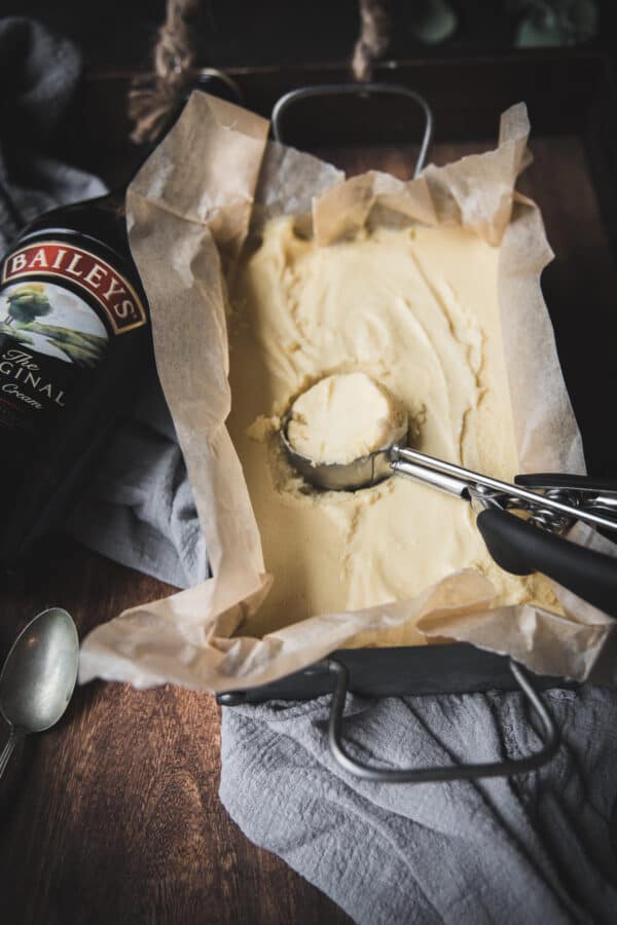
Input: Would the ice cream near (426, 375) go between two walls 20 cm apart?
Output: Yes.
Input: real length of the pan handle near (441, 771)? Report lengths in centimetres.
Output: About 8.2 cm.
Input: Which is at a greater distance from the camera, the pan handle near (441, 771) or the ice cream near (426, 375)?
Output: The ice cream.
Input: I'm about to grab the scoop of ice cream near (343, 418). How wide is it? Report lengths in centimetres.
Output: About 5.2 cm.
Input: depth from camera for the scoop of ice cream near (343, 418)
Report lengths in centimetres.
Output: About 55.4 cm.
